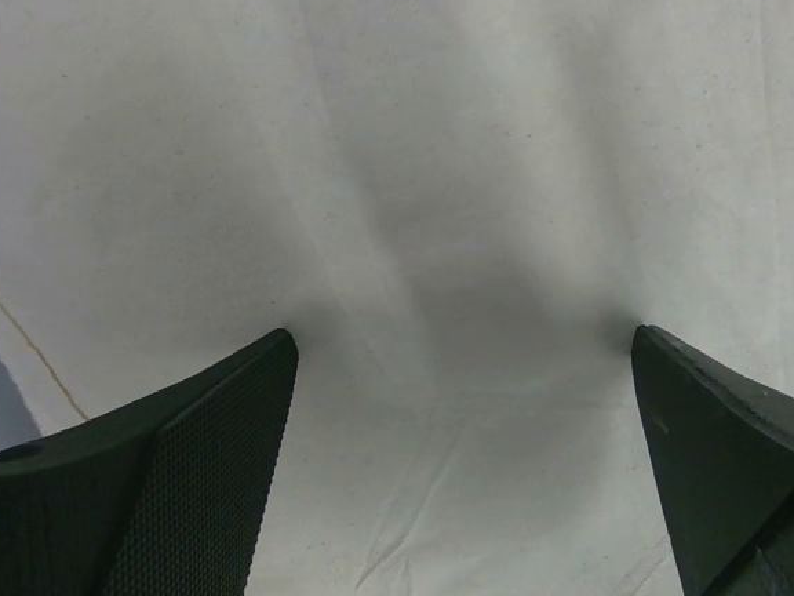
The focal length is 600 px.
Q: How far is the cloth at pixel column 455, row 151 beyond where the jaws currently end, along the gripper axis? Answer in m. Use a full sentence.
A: Moving straight along its axis, the tool tip reaches the level of the cloth at pixel column 455, row 151 after 0.032 metres.
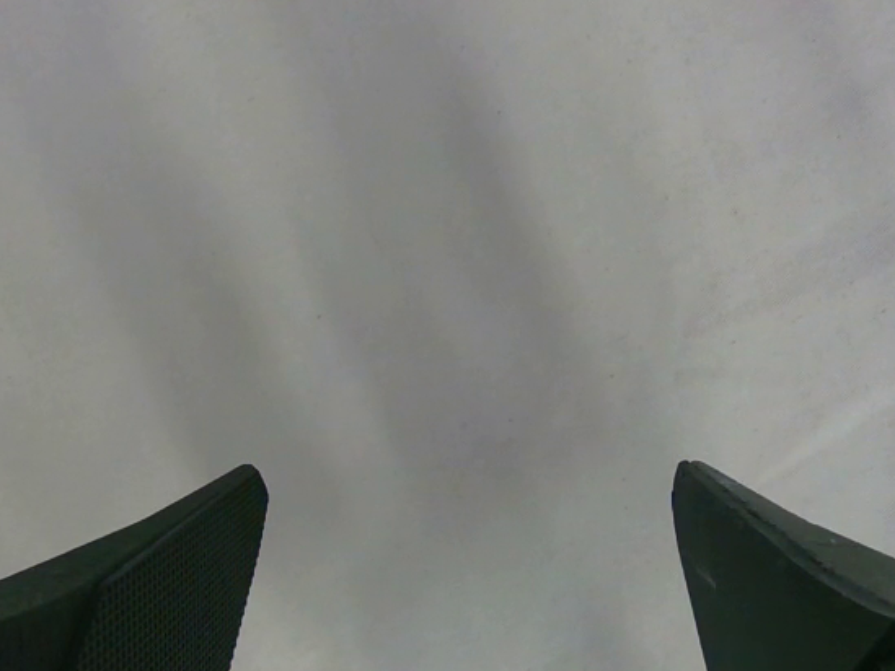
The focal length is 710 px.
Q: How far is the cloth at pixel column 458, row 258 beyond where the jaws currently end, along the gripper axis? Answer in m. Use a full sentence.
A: Moving straight along its axis, the tool tip reaches the level of the cloth at pixel column 458, row 258 after 0.079 metres.
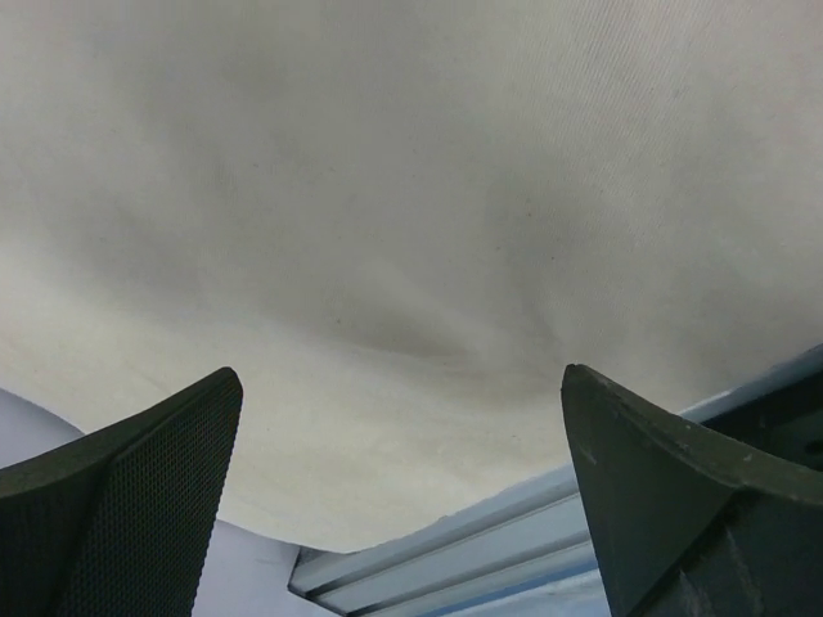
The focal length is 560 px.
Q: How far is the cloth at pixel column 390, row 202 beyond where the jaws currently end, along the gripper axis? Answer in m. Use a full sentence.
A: Moving straight along its axis, the tool tip reaches the level of the cloth at pixel column 390, row 202 after 0.028 metres.
